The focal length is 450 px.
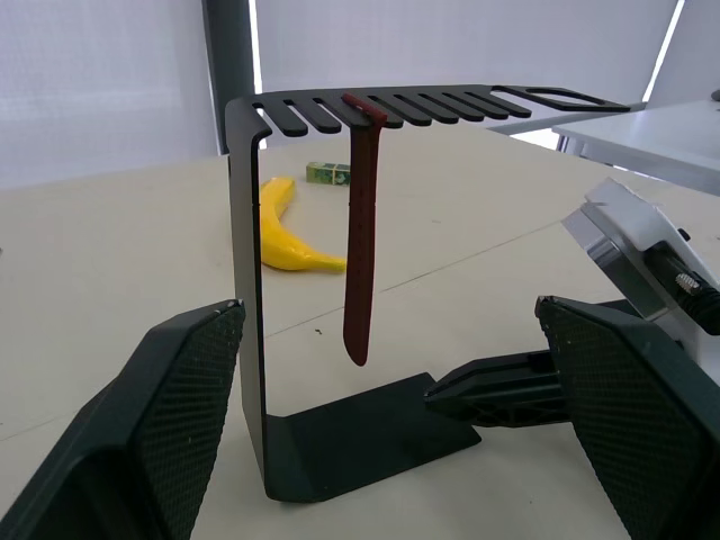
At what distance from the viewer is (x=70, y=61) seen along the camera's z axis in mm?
614

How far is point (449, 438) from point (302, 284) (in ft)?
0.58

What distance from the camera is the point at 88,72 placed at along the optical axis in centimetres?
63.3

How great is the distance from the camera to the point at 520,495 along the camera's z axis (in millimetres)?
202

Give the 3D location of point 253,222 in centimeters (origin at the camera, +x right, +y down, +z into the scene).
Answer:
(-2.8, -1.4, 12.2)

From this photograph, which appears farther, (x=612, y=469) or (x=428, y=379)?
(x=428, y=379)

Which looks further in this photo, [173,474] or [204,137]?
[204,137]

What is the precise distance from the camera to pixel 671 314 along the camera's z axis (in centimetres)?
14.8

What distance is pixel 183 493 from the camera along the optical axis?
0.227 feet

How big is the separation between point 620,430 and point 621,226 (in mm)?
97

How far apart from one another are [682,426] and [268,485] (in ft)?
0.58

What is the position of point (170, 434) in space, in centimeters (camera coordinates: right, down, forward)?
(-2.7, 2.4, 6.5)

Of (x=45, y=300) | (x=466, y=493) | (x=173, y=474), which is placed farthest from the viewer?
(x=45, y=300)

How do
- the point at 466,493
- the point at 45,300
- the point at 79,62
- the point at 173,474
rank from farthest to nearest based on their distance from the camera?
1. the point at 79,62
2. the point at 45,300
3. the point at 466,493
4. the point at 173,474

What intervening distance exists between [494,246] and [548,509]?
0.26m

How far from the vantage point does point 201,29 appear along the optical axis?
70.2cm

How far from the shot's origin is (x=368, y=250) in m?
0.14

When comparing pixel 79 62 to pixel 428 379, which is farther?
pixel 79 62

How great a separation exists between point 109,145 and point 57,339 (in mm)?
511

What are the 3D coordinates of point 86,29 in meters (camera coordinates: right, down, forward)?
(-0.372, -0.342, 0.608)

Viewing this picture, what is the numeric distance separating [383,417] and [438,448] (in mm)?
32

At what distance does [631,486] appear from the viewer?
0.07m

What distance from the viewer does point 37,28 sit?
57.8 centimetres
